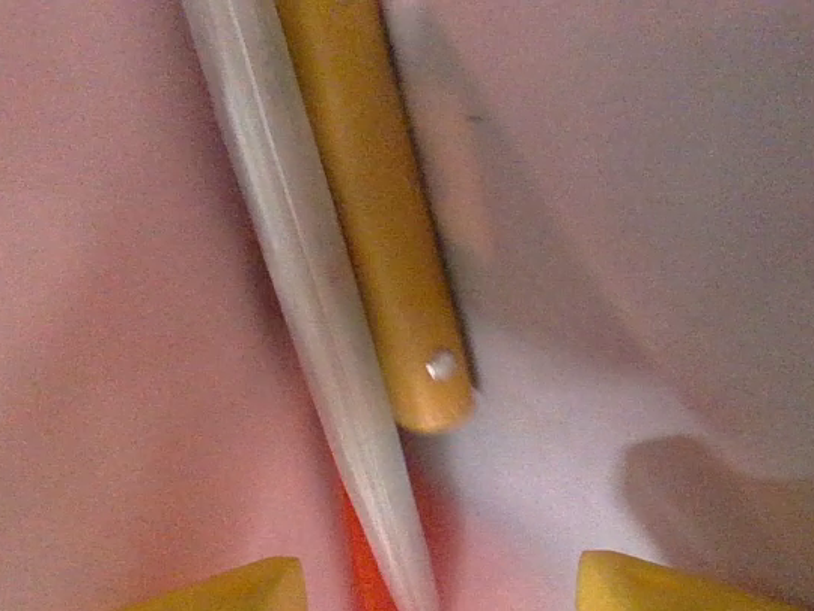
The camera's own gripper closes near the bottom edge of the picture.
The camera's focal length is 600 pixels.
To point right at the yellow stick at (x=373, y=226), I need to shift 0.4 inches to the left and 2.0 inches up.
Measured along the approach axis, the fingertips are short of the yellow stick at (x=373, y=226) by 0.8 inches.
